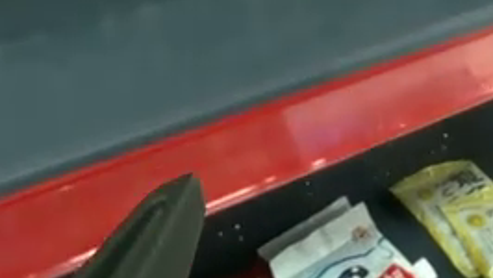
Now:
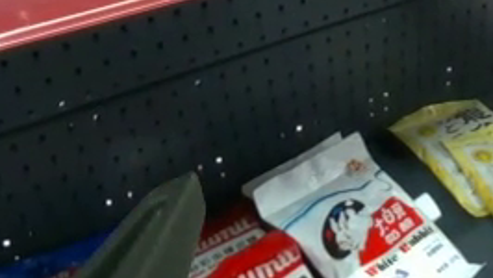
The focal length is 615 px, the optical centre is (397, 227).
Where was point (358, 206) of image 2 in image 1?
[363, 273]
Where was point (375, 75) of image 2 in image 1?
[378, 145]
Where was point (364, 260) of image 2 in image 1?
out of view
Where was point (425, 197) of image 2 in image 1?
[422, 262]
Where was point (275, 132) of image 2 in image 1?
[287, 197]
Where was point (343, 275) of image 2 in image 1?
out of view
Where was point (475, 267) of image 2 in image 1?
out of view
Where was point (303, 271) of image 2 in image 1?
out of view
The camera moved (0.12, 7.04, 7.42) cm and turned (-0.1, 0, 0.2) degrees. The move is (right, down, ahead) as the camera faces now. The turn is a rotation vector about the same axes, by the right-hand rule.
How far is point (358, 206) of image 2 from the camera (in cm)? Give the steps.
In image 1: (363, 273)
Lens distortion: small
Without the rotation = (363, 273) rotated by (0.1, 0, -0.2) degrees = (363, 272)
Shift in y = 272 - 206 = 66 px
Pixels from centre = 272 - 227 = 45 px
Depth = (focal length * move down - pixels from centre * move ahead) / shift = (615 * 7.04 - 45 * 7.42) / 66 = (4329.6 - 333.9) / 66 = 3995.7 / 66 = 60.5 cm
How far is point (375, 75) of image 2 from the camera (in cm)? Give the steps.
In image 1: (378, 145)
Lens distortion: small
Without the rotation = (378, 145) rotated by (0.1, 0, -0.2) degrees = (378, 144)
Shift in y = 144 - 75 = 69 px
Pixels from centre = 144 - 227 = -83 px
Depth = (focal length * move down - pixels from centre * move ahead) / shift = (615 * 7.04 - (-83) * 7.42) / 69 = (4329.6 - (-615.86)) / 69 = 4945.46 / 69 = 71.7 cm
